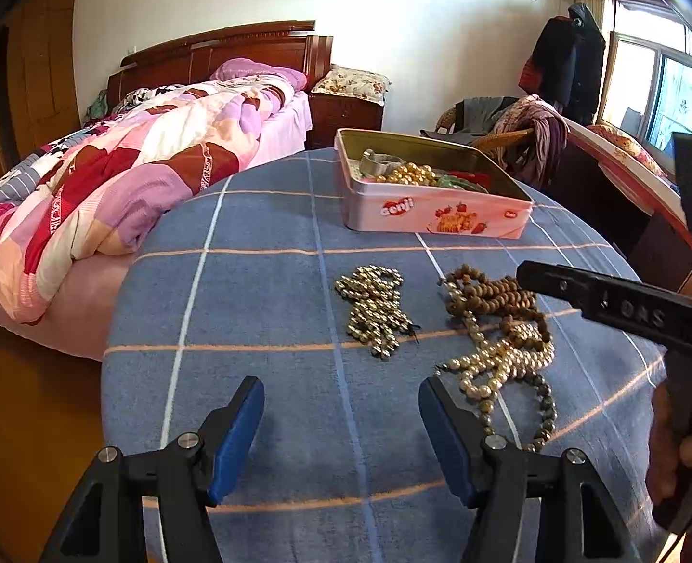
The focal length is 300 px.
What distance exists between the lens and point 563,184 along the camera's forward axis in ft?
4.161

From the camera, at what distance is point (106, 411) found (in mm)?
110

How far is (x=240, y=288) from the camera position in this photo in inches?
7.51

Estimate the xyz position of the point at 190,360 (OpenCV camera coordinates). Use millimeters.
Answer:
(-86, 42, 144)

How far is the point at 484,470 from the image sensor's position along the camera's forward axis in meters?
0.061

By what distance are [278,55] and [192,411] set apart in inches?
93.46

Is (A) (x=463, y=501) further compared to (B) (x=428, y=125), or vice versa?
(B) (x=428, y=125)

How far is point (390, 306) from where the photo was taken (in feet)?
0.623

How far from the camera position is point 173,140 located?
0.638 m

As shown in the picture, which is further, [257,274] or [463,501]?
[257,274]

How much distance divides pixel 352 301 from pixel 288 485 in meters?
0.122

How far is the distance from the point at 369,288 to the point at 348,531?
145 millimetres

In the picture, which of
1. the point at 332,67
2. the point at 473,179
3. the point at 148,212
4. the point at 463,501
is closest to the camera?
the point at 463,501

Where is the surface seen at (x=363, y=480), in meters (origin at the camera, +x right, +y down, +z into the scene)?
(0.008, 0.088, 0.111)

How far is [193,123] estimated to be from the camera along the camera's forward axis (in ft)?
2.233

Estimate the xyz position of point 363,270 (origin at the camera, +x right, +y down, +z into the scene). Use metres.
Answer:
(0.013, -0.008, 0.214)

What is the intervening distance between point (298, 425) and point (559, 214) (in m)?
0.434

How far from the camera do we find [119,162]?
0.558 m

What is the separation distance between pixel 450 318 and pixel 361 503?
0.435 feet

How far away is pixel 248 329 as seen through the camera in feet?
0.549

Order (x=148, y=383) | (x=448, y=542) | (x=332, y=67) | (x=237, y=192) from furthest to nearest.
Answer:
(x=332, y=67), (x=237, y=192), (x=148, y=383), (x=448, y=542)

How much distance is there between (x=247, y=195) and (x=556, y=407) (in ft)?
1.035

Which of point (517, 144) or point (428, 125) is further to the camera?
point (428, 125)
